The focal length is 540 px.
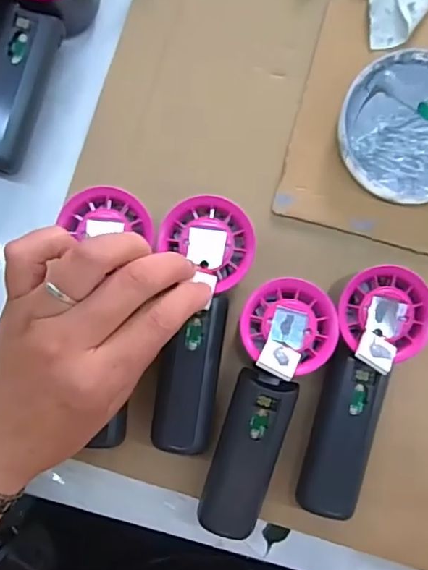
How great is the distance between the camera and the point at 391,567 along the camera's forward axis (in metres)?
0.350

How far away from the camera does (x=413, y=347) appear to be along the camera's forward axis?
0.316 meters

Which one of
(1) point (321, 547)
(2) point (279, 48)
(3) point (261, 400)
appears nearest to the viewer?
(3) point (261, 400)

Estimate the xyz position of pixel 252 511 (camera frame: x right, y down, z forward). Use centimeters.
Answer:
(2.4, 14.0, 32.5)

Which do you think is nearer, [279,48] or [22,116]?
[22,116]

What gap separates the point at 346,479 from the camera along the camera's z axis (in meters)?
0.326

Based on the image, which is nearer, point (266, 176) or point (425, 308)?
point (425, 308)

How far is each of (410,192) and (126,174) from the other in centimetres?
19.5

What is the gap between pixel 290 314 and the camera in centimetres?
32.2

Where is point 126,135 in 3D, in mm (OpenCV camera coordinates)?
(-60, -102, 373)

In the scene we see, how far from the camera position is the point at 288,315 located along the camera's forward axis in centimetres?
32.1

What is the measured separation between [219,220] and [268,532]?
0.206 metres

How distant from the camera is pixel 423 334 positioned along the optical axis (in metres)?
0.318

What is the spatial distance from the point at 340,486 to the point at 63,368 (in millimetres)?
188

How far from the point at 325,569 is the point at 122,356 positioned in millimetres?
216

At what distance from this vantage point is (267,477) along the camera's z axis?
323 millimetres

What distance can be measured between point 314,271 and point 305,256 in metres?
0.012

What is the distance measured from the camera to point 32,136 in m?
0.373

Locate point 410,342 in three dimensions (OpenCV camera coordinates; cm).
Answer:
(11.6, 3.4, 31.8)

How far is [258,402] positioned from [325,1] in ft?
0.939

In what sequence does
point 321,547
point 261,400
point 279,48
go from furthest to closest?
1. point 279,48
2. point 321,547
3. point 261,400

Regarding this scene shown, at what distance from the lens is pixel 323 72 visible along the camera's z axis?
390 mm

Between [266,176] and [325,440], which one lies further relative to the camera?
[266,176]
